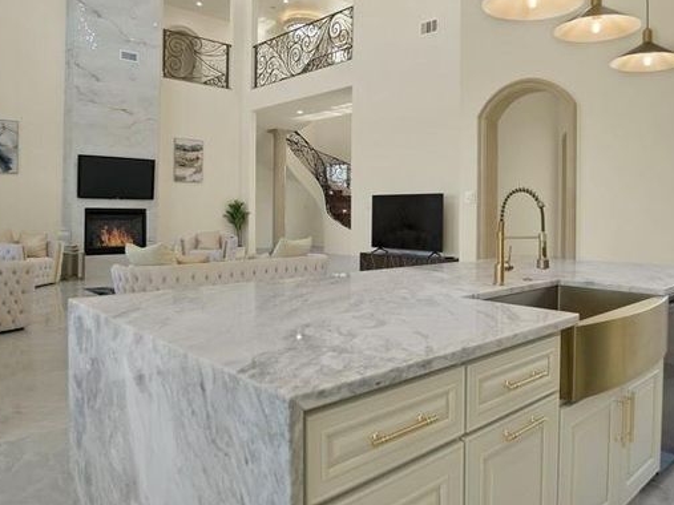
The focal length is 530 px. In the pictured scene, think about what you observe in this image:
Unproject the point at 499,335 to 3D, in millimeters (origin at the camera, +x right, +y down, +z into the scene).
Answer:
(445, 225, 1407)

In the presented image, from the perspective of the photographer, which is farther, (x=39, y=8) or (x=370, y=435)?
(x=39, y=8)

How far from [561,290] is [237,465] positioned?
2.07 m

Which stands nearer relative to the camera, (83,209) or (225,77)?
(83,209)

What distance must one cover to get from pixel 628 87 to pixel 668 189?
101 centimetres

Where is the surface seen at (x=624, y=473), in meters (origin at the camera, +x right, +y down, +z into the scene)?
(1.16, 0.89, 2.04)

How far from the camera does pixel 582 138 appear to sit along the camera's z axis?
4837 mm

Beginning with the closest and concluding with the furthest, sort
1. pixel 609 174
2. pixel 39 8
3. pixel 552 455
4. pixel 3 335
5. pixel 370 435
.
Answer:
1. pixel 370 435
2. pixel 552 455
3. pixel 609 174
4. pixel 3 335
5. pixel 39 8

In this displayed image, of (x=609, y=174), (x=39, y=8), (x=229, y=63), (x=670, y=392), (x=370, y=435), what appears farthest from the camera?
(x=229, y=63)

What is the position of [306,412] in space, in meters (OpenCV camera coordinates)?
(-0.05, 0.30, 1.03)

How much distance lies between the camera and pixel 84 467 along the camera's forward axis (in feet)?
6.47

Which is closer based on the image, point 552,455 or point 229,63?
point 552,455

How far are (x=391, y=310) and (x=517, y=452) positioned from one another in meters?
0.59

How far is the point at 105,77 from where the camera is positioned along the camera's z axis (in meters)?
9.88

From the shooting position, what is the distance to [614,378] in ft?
5.78

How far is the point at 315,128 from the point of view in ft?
48.8

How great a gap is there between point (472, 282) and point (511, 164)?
187 inches

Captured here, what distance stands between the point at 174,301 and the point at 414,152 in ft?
20.5

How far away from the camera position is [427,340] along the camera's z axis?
53.8 inches

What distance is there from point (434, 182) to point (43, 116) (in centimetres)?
697

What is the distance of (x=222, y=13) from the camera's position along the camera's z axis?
12.6 meters

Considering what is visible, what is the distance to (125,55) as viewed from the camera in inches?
394

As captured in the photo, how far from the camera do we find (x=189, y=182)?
11.4 meters
